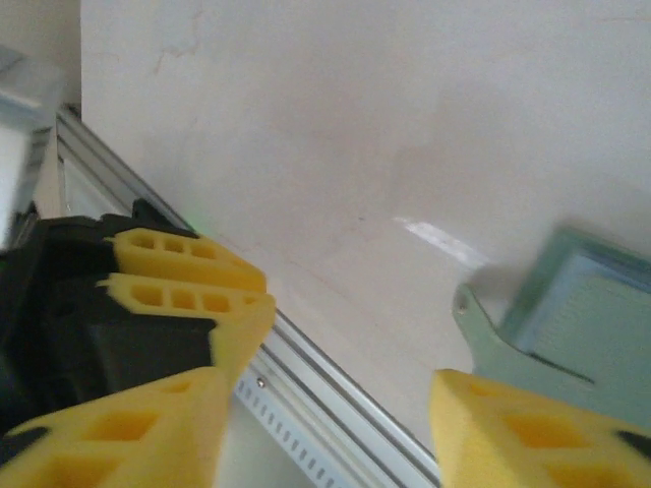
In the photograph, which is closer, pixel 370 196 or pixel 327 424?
pixel 370 196

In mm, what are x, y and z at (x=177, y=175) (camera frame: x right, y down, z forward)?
(-138, -65, 376)

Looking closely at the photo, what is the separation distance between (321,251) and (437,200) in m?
0.095

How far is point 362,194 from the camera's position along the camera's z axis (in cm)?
24.8

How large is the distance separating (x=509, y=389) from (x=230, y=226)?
0.956 feet

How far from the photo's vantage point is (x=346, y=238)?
265 millimetres

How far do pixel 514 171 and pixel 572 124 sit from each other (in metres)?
0.030

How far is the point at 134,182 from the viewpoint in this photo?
0.429 meters

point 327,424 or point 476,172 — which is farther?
point 327,424

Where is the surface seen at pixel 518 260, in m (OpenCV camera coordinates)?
(0.097, 0.008, 0.199)

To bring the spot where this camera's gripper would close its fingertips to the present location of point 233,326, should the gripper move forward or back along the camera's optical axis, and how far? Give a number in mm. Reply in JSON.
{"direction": "forward", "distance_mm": 41}

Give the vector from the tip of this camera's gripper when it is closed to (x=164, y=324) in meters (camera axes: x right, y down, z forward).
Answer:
(-0.050, -0.009, 0.028)

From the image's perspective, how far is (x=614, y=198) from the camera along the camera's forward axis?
0.167m

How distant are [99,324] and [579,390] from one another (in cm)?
20.2

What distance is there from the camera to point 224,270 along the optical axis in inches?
6.48

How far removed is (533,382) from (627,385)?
37 mm

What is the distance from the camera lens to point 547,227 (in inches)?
7.33

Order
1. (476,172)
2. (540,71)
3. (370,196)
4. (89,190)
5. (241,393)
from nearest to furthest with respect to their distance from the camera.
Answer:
(540,71) → (476,172) → (370,196) → (241,393) → (89,190)

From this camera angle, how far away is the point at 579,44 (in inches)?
6.37

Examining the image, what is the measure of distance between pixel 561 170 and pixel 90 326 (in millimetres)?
193

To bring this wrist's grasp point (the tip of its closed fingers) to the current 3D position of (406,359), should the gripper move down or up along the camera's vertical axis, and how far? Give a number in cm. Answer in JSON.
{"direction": "down", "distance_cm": 4.1}

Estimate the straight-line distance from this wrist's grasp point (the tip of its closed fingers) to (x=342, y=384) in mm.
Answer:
222

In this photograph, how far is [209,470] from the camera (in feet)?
0.265

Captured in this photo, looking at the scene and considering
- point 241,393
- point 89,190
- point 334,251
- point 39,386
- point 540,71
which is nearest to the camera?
point 39,386

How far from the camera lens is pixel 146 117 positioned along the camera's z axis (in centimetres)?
38.4

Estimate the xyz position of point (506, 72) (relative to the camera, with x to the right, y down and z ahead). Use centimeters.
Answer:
(8.4, -7.9, 18.2)
